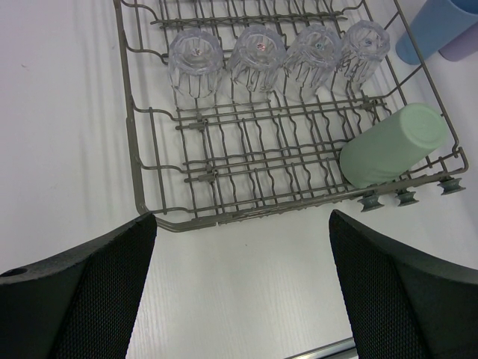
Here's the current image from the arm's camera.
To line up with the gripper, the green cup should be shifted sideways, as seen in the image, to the left.
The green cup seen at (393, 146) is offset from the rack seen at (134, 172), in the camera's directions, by 297 millimetres right, 32 millimetres up and 34 millimetres forward.
